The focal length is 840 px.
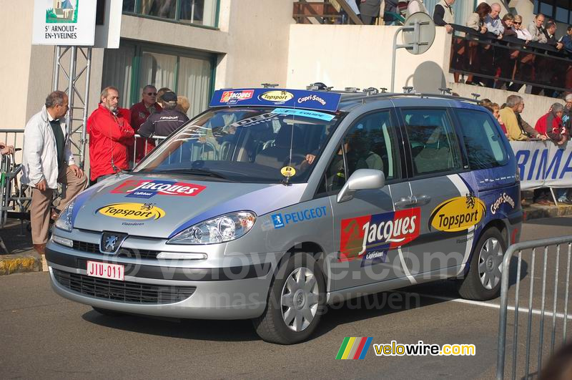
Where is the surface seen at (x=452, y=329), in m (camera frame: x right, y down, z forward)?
(1.38, 1.16, 6.97)

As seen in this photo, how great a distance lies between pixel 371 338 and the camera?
21.5ft

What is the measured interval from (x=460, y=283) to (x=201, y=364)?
10.9 ft

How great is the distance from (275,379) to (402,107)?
3077 mm

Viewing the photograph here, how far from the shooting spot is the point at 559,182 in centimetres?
1703

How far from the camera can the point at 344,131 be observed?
6797 mm

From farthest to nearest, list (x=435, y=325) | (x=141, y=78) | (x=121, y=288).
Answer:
(x=141, y=78), (x=435, y=325), (x=121, y=288)

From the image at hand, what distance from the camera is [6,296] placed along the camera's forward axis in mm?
7582

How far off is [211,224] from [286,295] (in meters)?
0.79

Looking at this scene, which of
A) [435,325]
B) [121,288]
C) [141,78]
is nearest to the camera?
[121,288]

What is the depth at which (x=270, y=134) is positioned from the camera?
6891 mm

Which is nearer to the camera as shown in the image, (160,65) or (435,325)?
(435,325)

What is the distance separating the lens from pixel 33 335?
626 centimetres

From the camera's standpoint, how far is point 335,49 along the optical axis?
18.7m

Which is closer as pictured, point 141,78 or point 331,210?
point 331,210

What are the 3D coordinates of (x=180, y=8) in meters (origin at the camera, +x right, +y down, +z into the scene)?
(-2.10, -3.62, 16.73)

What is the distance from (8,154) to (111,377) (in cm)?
501

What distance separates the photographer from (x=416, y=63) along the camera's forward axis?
17797 millimetres

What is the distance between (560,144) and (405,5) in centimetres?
545

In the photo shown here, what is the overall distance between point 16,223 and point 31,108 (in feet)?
10.1

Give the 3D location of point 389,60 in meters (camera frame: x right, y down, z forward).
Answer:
(2.22, -2.78, 18.00)

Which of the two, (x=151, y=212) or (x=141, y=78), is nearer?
(x=151, y=212)

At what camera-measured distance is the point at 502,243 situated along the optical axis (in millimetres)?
8336
